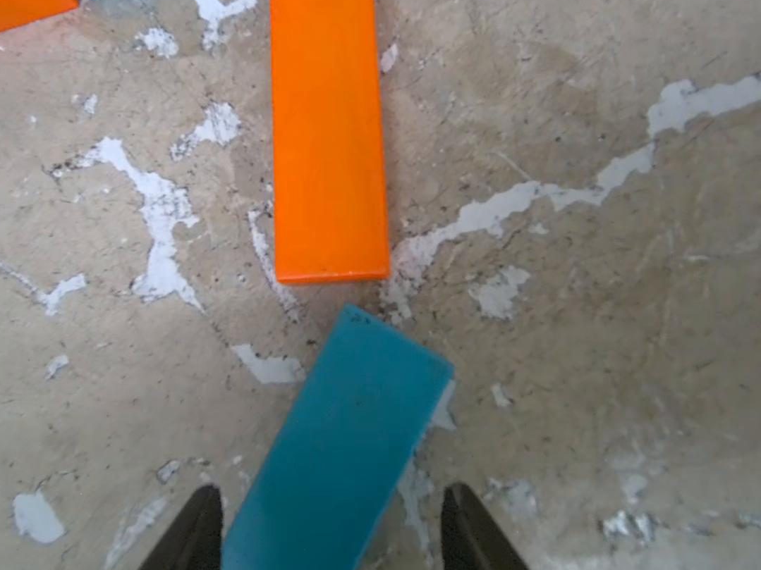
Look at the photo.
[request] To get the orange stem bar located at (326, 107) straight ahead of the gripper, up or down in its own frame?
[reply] up
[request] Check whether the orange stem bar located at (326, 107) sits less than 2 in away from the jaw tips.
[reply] no
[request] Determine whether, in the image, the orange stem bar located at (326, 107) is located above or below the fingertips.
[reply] above
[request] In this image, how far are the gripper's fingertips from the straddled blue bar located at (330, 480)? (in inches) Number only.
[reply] 0.6
